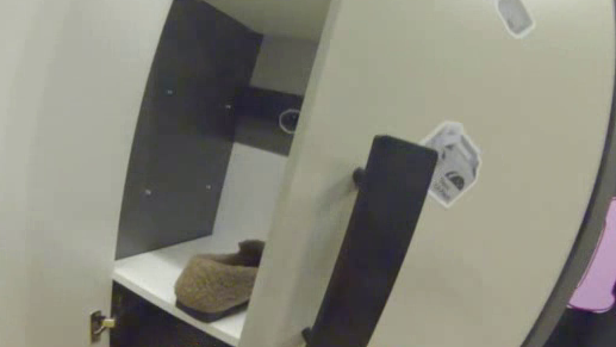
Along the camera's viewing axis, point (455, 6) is 0.223 metres out.
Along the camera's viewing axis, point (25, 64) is 0.280 metres out.
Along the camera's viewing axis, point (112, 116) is 0.410 metres out.
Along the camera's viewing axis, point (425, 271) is 0.241 metres out.
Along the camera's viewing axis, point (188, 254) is 0.590 metres out.
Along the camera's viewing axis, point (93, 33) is 0.347 metres out.
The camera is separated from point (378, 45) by 0.224 metres.
